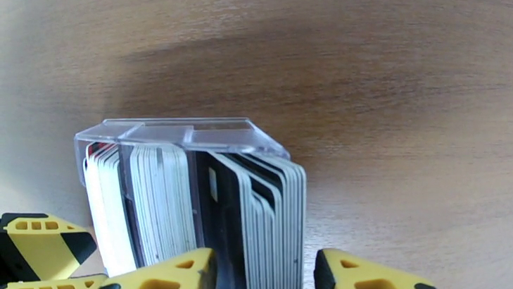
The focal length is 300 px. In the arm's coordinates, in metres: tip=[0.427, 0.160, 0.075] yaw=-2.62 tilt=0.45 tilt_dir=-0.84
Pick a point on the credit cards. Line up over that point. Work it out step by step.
Credit cards: pixel (246, 209)
Where the gripper would land: (283, 252)
Error right in the image ≈ -0.010 m
Error up in the image ≈ 0.019 m
Image right, in the arm's axes = (cos(yaw), sin(yaw)) = (cos(-2.62), sin(-2.62)) = (-0.867, -0.498)
Image up, in the arm's axes = (-sin(yaw), cos(yaw)) = (0.498, -0.867)
Move = error right × image right + error up × image up = -0.010 × (-0.867, -0.498) + 0.019 × (0.498, -0.867) = (0.018, -0.011) m
Target = tip + move = (0.427, 0.160) + (0.018, -0.011) = (0.445, 0.149) m
Length of the move = √(0.018² + (-0.011)²) = 0.021 m
Lined up before the move (within 0.02 m)? 0.021 ≥ 0.02, so no
